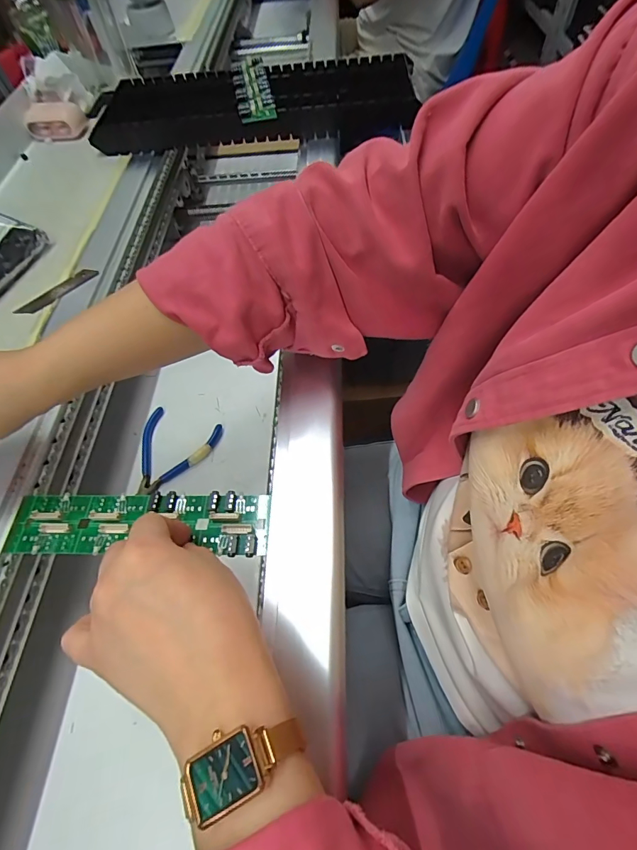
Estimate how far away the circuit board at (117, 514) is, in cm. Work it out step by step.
Opposite edges: (11, 524), (267, 524)
Actual size ≈ 17.8 cm
Size in the image = 267 - 11 = 256 px
Focal length ≈ 400 px
Depth = focal length · actual size / size in the image = 400 · 17.8 / 256 = 27.8 cm
